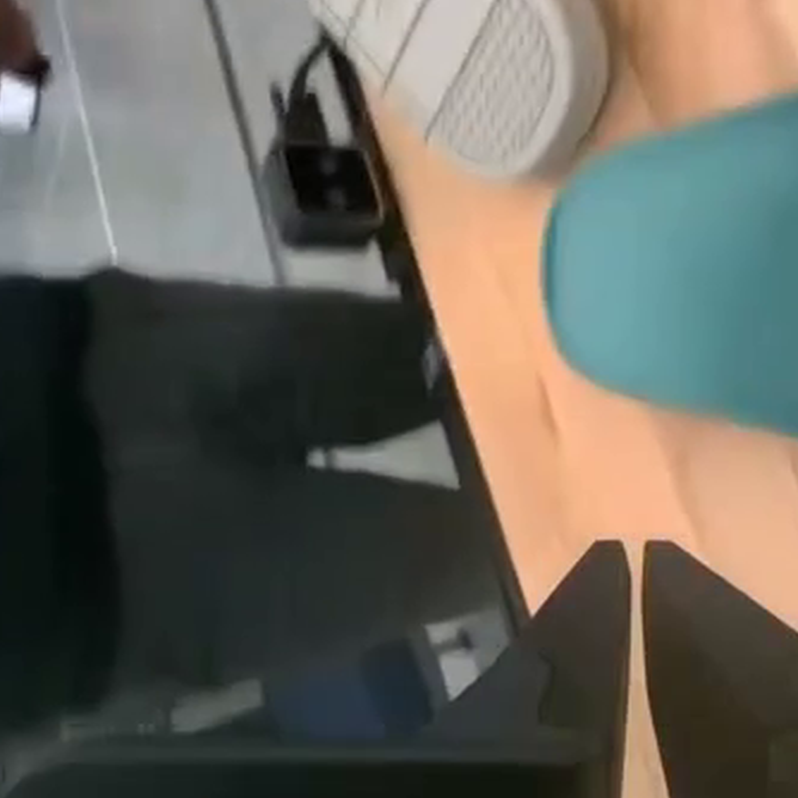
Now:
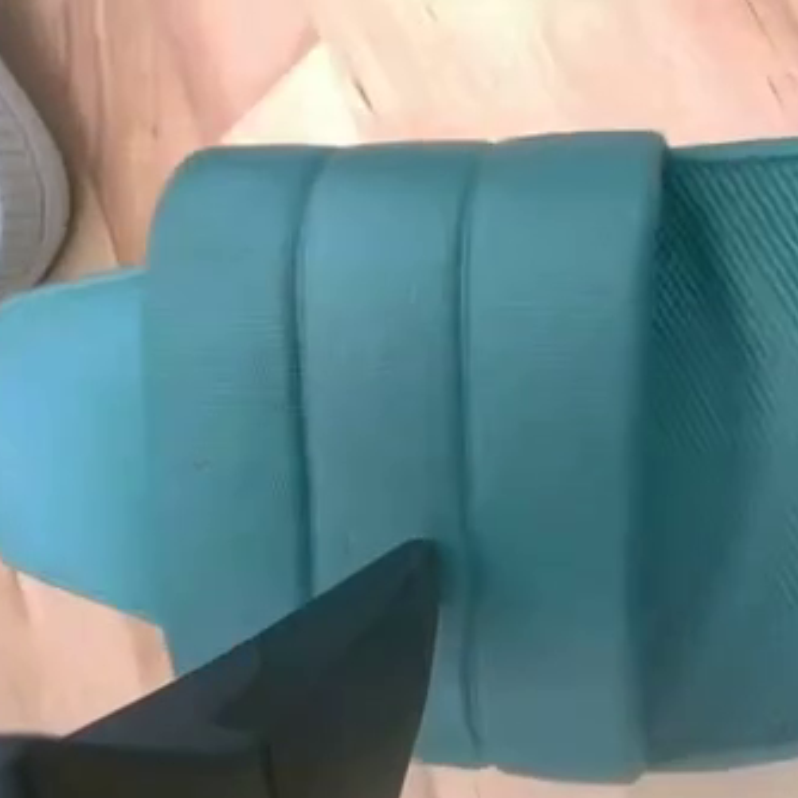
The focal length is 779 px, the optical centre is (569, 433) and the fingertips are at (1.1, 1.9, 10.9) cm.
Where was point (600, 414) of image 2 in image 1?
out of view
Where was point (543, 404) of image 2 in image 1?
out of view
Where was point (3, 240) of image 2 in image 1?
[568, 109]
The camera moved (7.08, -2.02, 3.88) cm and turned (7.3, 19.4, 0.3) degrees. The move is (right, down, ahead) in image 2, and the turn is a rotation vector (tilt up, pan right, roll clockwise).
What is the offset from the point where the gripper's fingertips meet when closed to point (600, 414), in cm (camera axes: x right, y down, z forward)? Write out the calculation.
Same point in image 1: out of view, so can't triangulate
Depth by eye ≈ 9.9 cm
Right of the camera = (x - centre x) · depth / focal length = (600 - 569) · 9.9 / 779 = 0.4 cm
Down from the camera = (y - centre y) · depth / focal length = (414 - 433) · 9.9 / 779 = -0.2 cm
Offset = (right, down, depth) - fingertips = (0.4, -0.2, 9.9) - (1.1, 1.9, 10.9) = (-0.7, -2.1, -1.0) cm
Would closing now pinch that exact spot? no
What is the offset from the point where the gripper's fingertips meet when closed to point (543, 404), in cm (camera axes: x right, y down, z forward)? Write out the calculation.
Same point in image 1: out of view, so can't triangulate
Depth by eye ≈ 10.0 cm
Right of the camera = (x - centre x) · depth / focal length = (543 - 569) · 10.0 / 779 = -0.3 cm
Down from the camera = (y - centre y) · depth / focal length = (404 - 433) · 10.0 / 779 = -0.4 cm
Offset = (right, down, depth) - fingertips = (-0.3, -0.4, 10.0) - (1.1, 1.9, 10.9) = (-1.4, -2.3, -0.9) cm
Would closing now pinch that exact spot? no
